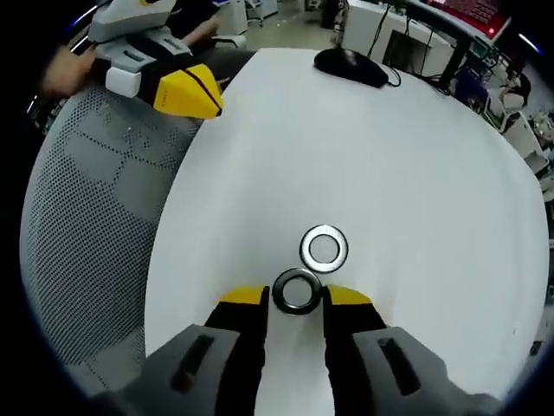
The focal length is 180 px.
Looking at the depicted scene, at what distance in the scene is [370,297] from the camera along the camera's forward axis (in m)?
0.118

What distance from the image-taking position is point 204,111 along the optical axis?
103 millimetres

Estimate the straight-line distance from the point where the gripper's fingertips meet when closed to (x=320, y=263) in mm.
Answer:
19

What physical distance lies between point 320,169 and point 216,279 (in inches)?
4.96

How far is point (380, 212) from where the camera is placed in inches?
5.54

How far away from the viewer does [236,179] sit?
0.155 m

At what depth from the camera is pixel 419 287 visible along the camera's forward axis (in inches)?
4.60

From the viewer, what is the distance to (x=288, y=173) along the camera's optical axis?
0.155 meters

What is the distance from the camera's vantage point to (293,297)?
12.1 centimetres

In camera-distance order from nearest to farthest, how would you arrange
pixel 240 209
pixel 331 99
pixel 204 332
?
1. pixel 204 332
2. pixel 240 209
3. pixel 331 99

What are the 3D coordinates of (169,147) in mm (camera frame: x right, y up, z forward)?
(-131, 65, 163)

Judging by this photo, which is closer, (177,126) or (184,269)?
(184,269)

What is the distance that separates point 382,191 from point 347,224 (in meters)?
0.047

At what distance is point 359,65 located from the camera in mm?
191

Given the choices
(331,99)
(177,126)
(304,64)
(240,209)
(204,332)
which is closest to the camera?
(204,332)

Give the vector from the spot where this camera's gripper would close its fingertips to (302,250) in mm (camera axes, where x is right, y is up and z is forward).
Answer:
(0, 23, 4)

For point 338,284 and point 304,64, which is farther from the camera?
point 304,64

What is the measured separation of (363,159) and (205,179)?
15.0 centimetres

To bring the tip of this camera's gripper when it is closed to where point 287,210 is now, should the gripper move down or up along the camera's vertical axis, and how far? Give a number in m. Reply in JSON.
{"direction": "up", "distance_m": 0.053}

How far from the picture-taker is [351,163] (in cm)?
15.7

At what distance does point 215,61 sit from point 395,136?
0.782 metres

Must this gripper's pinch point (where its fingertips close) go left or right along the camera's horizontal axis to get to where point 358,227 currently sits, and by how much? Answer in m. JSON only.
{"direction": "right", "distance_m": 0.045}

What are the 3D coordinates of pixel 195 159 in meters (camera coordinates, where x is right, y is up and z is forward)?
(-0.095, 0.048, 0.165)

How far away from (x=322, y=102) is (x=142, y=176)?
0.214 meters

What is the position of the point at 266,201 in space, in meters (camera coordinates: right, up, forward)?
(-0.017, 0.004, 0.147)

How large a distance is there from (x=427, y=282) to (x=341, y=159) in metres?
0.141

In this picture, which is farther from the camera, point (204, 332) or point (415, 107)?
point (415, 107)
